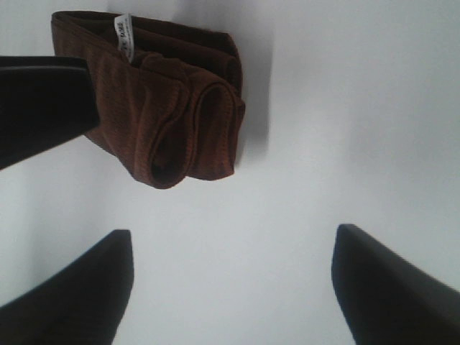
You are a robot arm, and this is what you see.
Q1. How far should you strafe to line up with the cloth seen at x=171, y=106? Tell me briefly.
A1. Approximately 3.2 cm to the left.

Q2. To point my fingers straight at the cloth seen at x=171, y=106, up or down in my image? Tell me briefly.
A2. Up, in its own frame.

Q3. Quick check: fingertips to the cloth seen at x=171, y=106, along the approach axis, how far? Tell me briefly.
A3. Close to 10.4 cm.

